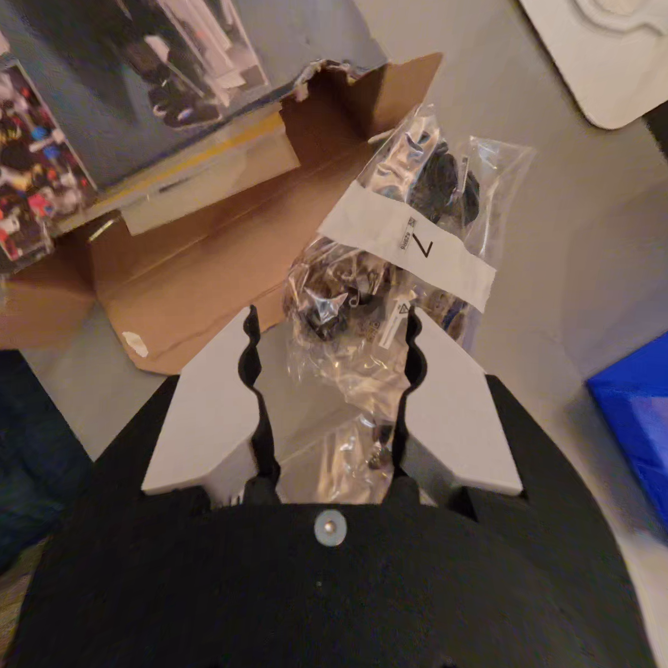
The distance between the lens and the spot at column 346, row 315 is 20.6 centimeters.
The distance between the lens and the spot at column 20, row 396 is 25.5 centimeters.
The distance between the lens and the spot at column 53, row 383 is 22.4 centimeters.
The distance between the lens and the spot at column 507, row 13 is 25.3 centimeters.
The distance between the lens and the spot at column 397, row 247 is 19.6 centimeters.
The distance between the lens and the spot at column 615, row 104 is 25.4 centimeters.
